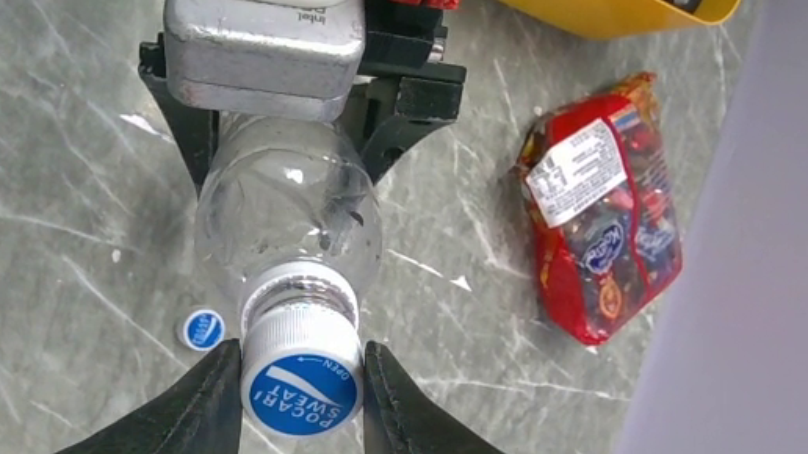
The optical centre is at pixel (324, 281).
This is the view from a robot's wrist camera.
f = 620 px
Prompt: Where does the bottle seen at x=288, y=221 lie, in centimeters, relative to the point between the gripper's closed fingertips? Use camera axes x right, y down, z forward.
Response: -0.4, -3.5, 2.2

